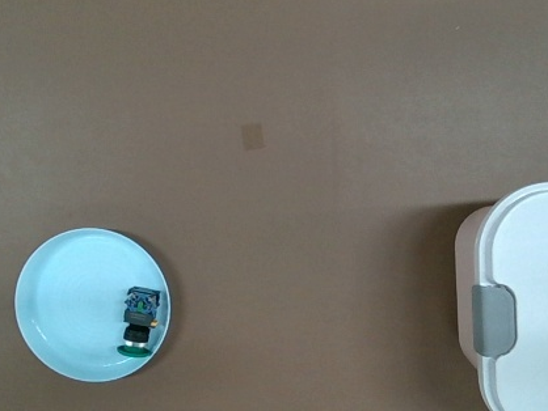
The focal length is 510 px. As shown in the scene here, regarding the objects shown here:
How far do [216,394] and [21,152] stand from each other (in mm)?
373

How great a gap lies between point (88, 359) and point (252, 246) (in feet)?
0.800

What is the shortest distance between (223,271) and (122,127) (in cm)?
20.6

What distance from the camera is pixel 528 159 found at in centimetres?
60.3

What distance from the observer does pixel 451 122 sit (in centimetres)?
60.1

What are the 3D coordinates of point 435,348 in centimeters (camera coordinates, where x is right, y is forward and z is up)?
(19.6, 60.5, -17.4)

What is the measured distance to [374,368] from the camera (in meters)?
0.605

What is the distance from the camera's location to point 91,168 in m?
0.599

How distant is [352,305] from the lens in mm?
604

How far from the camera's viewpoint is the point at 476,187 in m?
0.603

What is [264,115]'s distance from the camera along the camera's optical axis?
600mm

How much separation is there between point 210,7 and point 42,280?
378 mm

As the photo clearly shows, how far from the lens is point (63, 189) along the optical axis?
1.967 feet

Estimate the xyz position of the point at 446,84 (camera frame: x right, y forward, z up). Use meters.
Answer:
(0.198, 0.601, 0.138)

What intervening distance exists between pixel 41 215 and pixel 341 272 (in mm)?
365

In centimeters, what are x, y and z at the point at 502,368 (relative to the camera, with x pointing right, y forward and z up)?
(20.8, 45.4, -14.9)

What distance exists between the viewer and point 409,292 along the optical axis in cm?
60.4

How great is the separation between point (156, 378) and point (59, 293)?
157 millimetres
